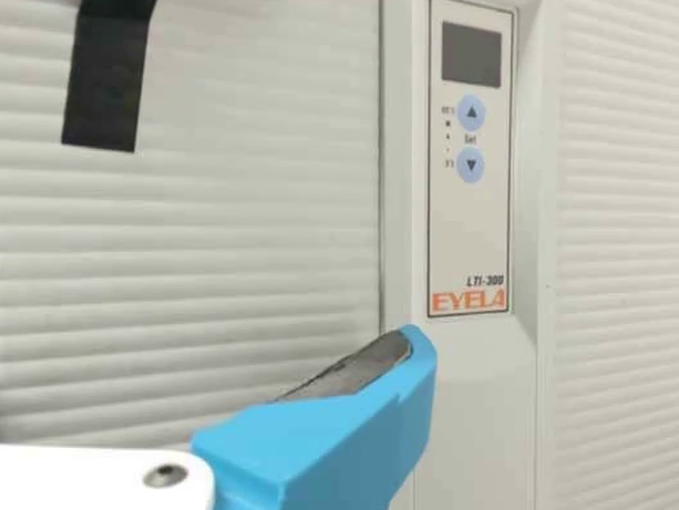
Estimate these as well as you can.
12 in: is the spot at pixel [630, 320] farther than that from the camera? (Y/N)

N

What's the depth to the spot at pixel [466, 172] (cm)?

16.2

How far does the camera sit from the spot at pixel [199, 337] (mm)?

131

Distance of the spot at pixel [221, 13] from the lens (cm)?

13.3

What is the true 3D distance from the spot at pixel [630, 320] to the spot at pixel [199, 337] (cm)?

13.3

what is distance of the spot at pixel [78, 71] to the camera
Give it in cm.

12.0

